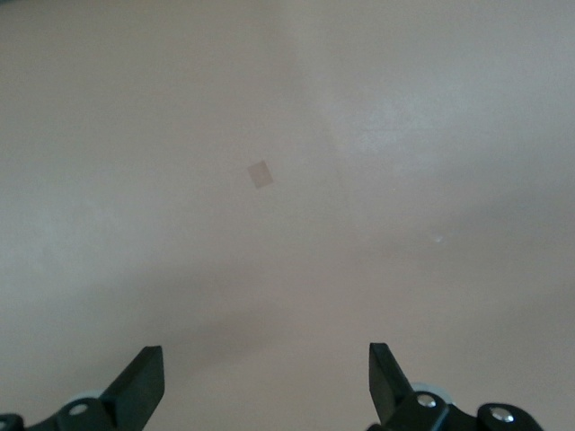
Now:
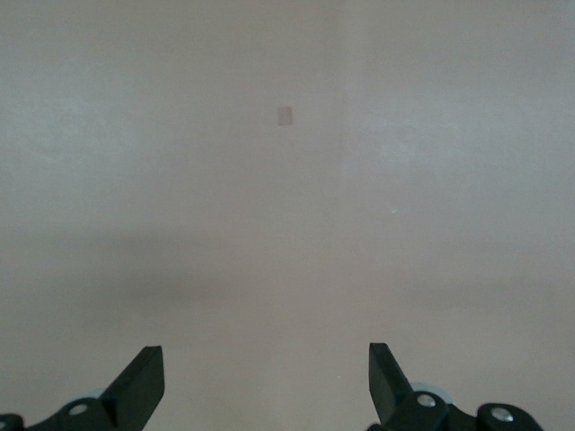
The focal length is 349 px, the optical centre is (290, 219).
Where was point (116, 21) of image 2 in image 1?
[11, 139]
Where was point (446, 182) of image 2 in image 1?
[490, 180]
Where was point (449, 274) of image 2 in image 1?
[537, 290]
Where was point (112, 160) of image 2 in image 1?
[68, 308]
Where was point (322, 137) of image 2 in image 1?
[316, 183]
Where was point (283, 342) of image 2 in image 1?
out of view
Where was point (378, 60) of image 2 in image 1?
[350, 63]
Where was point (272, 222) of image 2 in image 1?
[293, 310]
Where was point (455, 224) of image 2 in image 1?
[520, 226]
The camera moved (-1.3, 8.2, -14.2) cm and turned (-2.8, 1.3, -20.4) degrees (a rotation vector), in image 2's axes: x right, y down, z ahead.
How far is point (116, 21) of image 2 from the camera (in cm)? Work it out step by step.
Match in image 1: (11, 139)
Lens distortion: small
Corrected for the turn = (11, 139) rotated by (2.8, -1.3, 20.4) degrees = (43, 22)
Disparity in x = 43 − 116 = -73 px
Pixels from centre = 43 − 290 = -247 px
Depth = (focal length × move right − pixels from centre × move ahead) ÷ disparity = (349 × (-1.3) − (-247) × (-14.2)) ÷ (-73) = (-453.7 − 3507.4) ÷ (-73) = -3961.1 ÷ (-73) = 54.3 cm
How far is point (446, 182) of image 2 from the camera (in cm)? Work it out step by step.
Match in image 1: (490, 180)
Lens distortion: small
Corrected for the turn = (490, 180) rotated by (2.8, -1.3, 20.4) degrees = (484, 234)
Disparity in y = 234 − 182 = 52 px
Pixels from centre = 234 − 219 = 15 px
Depth = (focal length × move down − pixels from centre × move ahead) ÷ disparity = (349 × 8.2 − 15 × (-14.2)) ÷ 52 = (2861.8 − (-213)) ÷ 52 = 3074.8 ÷ 52 = 59.1 cm
